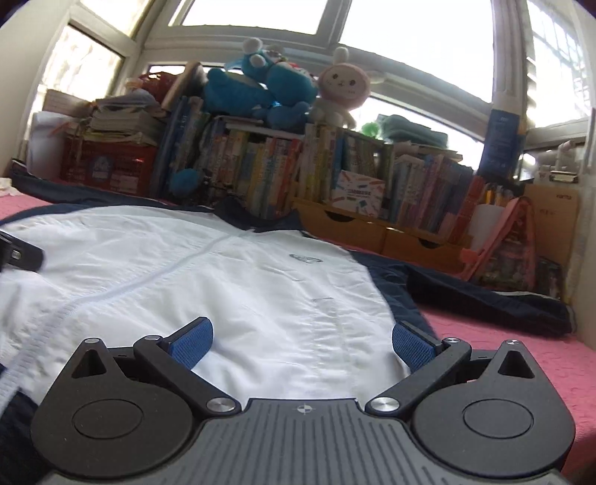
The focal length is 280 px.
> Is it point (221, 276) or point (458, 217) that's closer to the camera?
point (221, 276)
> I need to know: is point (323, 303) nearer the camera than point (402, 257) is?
yes
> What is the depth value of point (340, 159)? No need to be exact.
around 69 centimetres
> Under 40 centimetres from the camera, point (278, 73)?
no
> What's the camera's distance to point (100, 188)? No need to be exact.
around 59 centimetres
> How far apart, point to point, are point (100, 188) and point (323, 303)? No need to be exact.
around 71 centimetres
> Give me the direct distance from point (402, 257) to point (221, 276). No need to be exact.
around 51 centimetres
